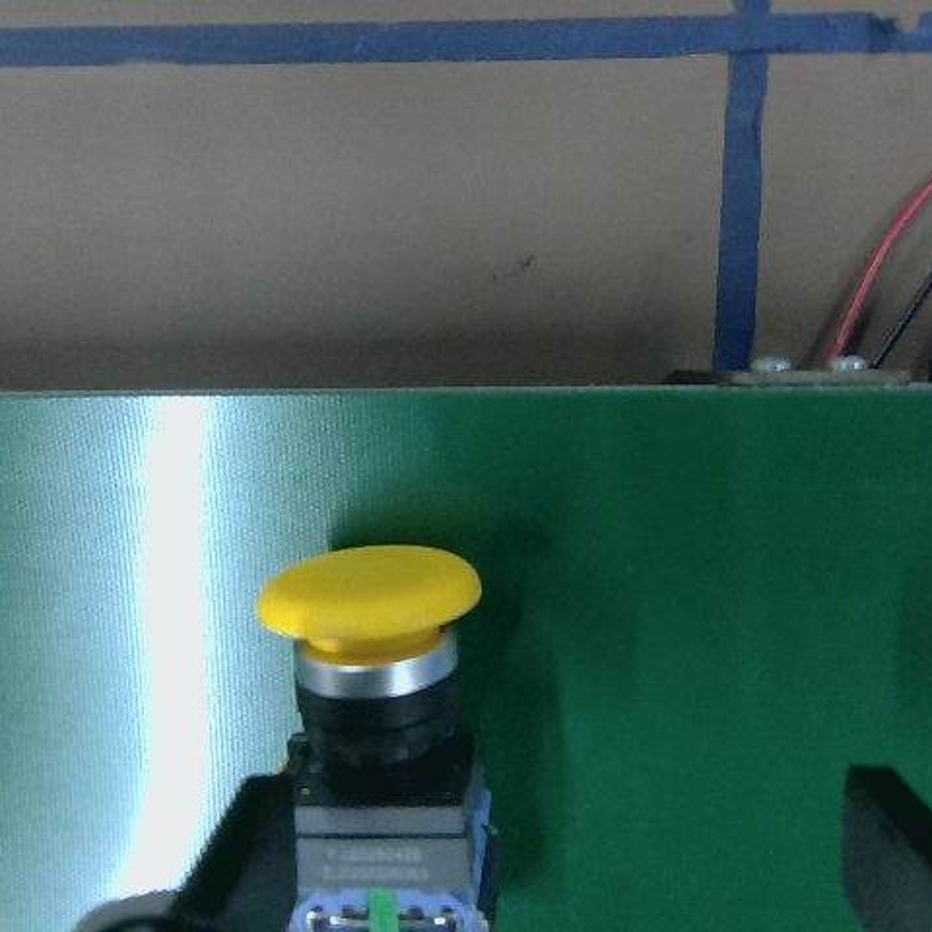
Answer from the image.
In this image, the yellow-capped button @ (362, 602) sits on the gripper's left.
